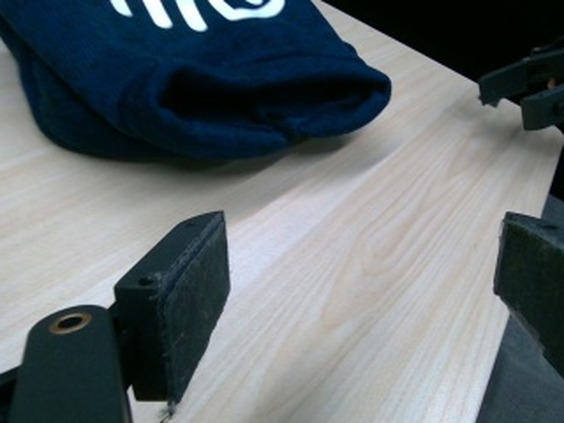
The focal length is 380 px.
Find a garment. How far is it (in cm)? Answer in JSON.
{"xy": [180, 78], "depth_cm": 16.4}
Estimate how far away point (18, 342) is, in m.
0.126
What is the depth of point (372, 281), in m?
0.185
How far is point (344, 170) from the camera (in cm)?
24.1
